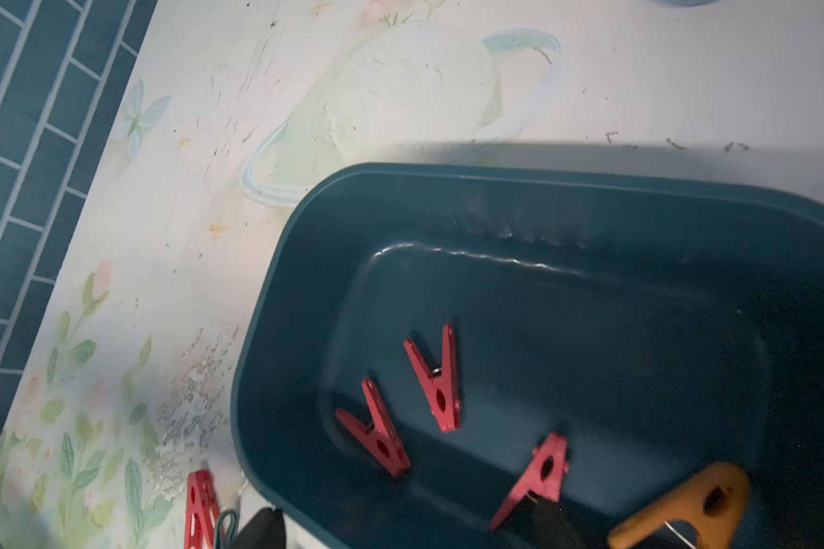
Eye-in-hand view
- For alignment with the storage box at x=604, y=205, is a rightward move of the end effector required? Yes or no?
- yes
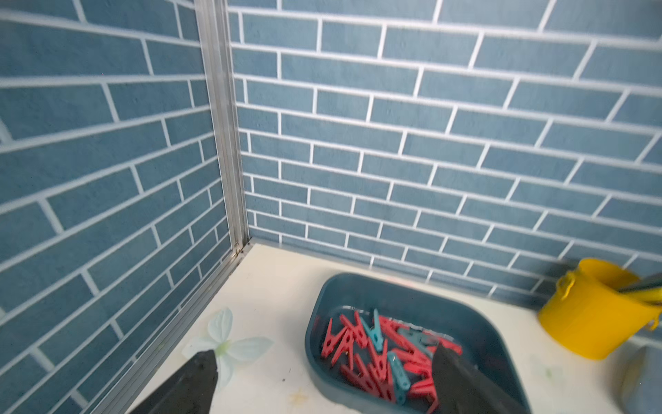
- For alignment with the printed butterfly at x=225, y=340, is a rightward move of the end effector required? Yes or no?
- no
